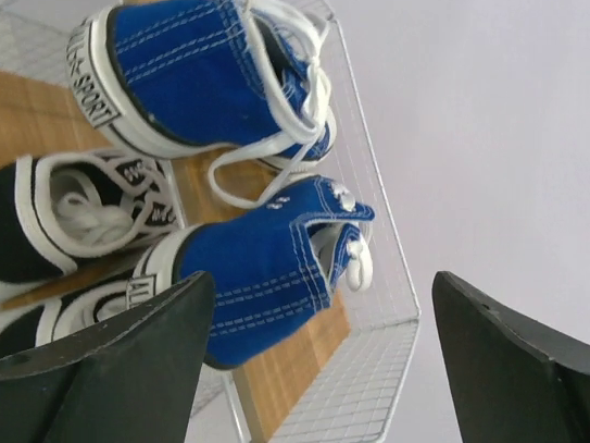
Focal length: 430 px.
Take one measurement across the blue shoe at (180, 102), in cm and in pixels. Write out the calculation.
Physical span: about 12.6 cm
Edge pixels: (82, 111), (329, 90)
Span in the image = sqrt((329 - 82)^2 + (111 - 90)^2) = 248 px
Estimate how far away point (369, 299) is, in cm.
41.4
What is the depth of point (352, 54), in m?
0.469
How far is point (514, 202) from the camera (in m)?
0.433
